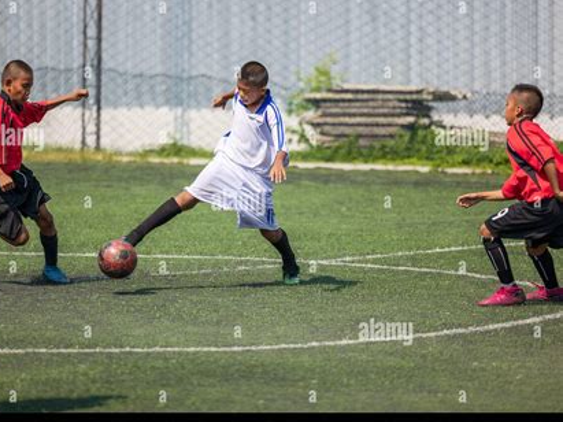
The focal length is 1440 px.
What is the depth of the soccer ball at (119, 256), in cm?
1126.6
